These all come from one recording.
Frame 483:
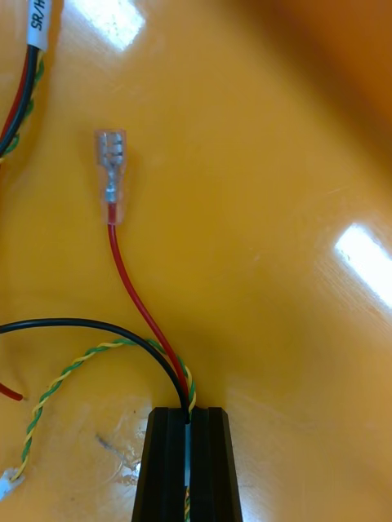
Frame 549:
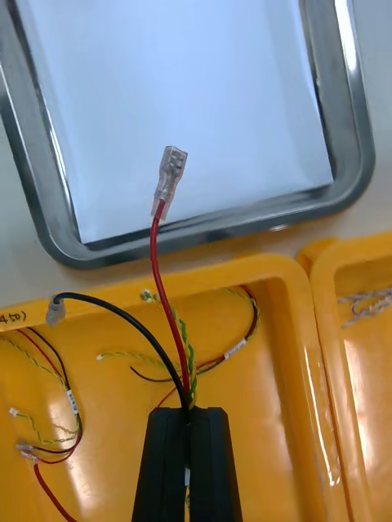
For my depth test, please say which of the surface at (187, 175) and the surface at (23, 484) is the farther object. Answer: Comparing the surface at (23, 484) and the surface at (187, 175), the more distant object is the surface at (23, 484).
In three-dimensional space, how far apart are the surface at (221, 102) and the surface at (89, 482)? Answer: The distance of the surface at (221, 102) from the surface at (89, 482) is about 377 mm.
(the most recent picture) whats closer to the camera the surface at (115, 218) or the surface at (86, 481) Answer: Weighing the surface at (115, 218) against the surface at (86, 481) for camera distance, the nearer is the surface at (115, 218).
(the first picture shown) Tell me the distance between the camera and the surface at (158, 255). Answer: The camera's distance to the surface at (158, 255) comes out to 88 mm.
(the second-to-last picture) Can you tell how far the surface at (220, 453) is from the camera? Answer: From where the picture was taken, the surface at (220, 453) is about 84 mm away.
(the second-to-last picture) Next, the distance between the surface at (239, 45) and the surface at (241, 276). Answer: Measured in 3D, the distance from the surface at (239, 45) to the surface at (241, 276) is 58 mm.
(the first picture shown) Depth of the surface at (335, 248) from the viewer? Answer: The camera's distance to the surface at (335, 248) comes out to 89 mm.
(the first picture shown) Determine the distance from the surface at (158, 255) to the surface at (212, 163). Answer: A string stretched from the surface at (158, 255) to the surface at (212, 163) would measure 28 mm.
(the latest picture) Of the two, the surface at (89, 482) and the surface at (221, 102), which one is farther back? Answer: In terms of distance to the camera, between the surface at (89, 482) and the surface at (221, 102) the larger belongs to the surface at (89, 482).
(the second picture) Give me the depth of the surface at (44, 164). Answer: Looking through the camera, the surface at (44, 164) is about 255 mm away.
